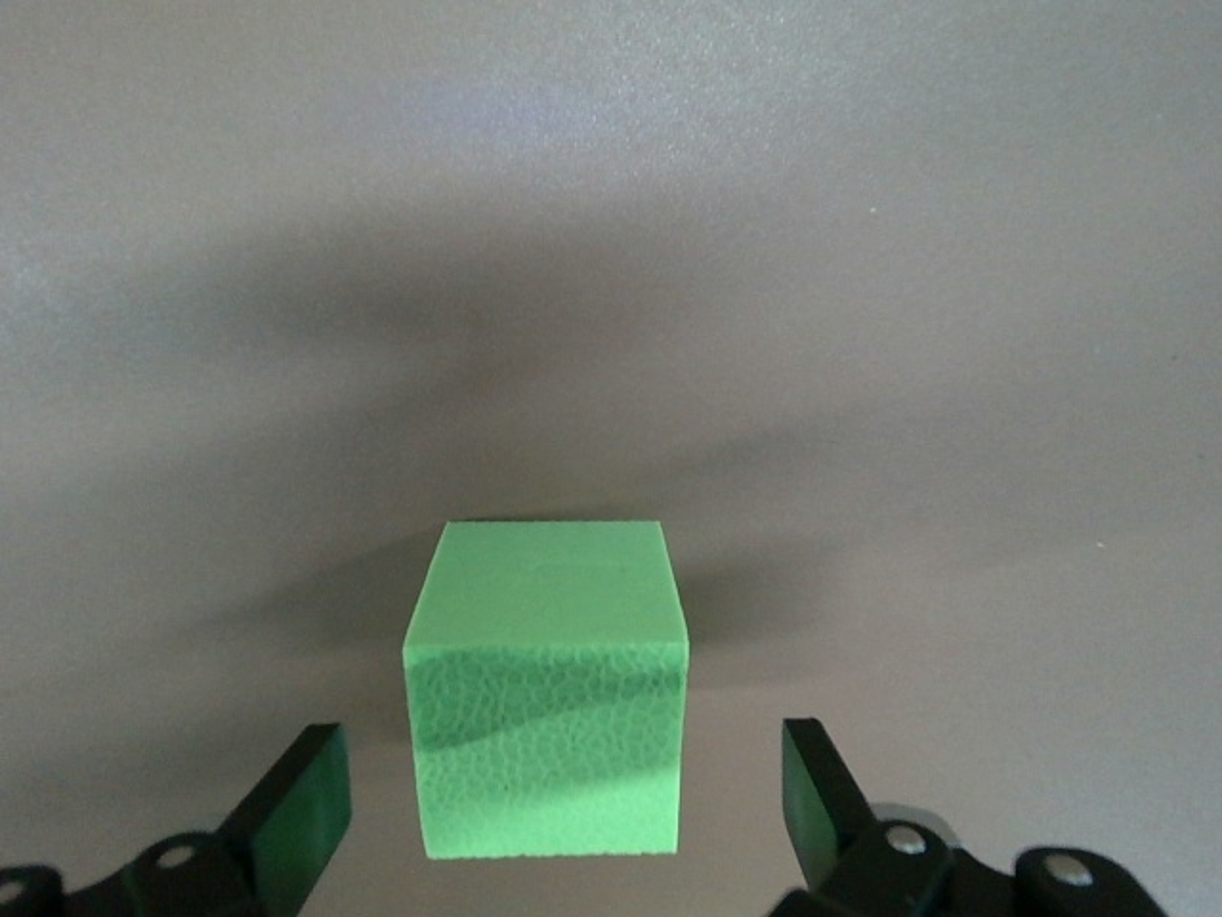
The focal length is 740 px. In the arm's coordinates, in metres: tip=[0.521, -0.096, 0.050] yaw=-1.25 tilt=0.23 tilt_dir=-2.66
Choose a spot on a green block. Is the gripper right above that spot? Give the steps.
Green block: pixel (548, 688)
Going straight down, the gripper lands at: (567, 730)
Offset right in the picture ≈ -0.003 m
Offset up in the picture ≈ 0.012 m
Picture right, in the arm's axes = (cos(yaw), sin(yaw)) = (cos(-1.25), sin(-1.25)) = (0.315, -0.949)
Picture up, in the arm's axes = (-sin(yaw), cos(yaw)) = (0.949, 0.315)
Move = offset right × picture right + offset up × picture up = -0.003 × (0.315, -0.949) + 0.012 × (0.949, 0.315) = (0.010, 0.007) m
Target = tip + move = (0.521, -0.096) + (0.010, 0.007) = (0.531, -0.089) m
Length of the move = √(0.010² + 0.007²) = 0.012 m
Lined up (within 0.02 m)? 0.012 < 0.02, so yes
